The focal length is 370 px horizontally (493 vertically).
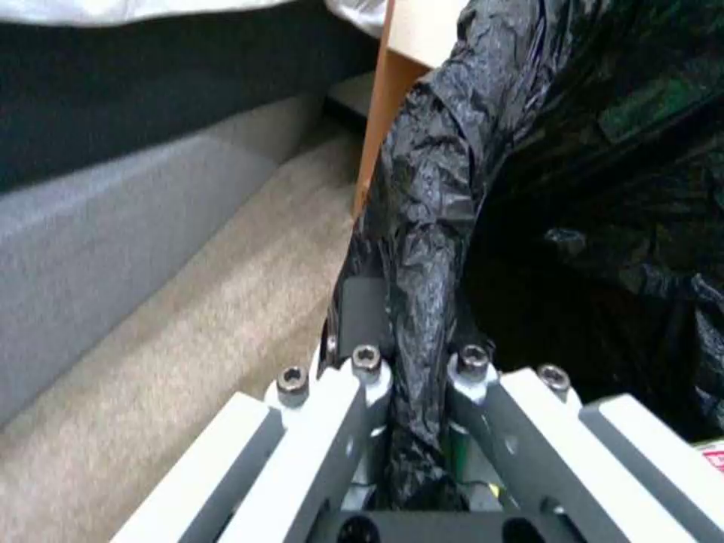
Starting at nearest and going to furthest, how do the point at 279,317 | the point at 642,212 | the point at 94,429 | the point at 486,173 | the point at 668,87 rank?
the point at 486,173 < the point at 668,87 < the point at 642,212 < the point at 94,429 < the point at 279,317

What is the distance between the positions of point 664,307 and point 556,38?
15.4cm

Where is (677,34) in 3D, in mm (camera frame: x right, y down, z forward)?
(123, -69, 142)

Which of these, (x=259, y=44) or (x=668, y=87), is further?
(x=259, y=44)

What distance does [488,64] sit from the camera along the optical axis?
0.119m

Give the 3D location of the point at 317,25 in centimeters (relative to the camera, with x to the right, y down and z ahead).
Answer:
(-7.4, -31.6, 63.0)

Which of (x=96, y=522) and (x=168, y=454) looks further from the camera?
(x=168, y=454)

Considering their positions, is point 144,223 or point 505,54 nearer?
point 505,54

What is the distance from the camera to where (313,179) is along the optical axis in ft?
2.912

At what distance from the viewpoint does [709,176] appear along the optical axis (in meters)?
0.171

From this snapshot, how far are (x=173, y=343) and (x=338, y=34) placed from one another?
1.641 feet

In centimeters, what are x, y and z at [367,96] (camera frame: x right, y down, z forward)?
(1.9, -38.6, 108.7)

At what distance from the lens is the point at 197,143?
0.533m

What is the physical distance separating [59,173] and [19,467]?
0.757ft

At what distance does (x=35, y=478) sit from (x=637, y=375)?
0.532 meters

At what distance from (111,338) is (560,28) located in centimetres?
55.3

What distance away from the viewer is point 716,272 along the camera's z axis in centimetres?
18.9

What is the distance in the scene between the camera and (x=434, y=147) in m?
0.115

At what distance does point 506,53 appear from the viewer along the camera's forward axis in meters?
0.120

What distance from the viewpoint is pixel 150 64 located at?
16.05 inches

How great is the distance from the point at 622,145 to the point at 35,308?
50.9 centimetres

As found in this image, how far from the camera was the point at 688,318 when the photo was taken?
20.2 cm

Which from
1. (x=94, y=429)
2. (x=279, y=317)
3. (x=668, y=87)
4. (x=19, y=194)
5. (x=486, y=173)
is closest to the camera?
(x=486, y=173)
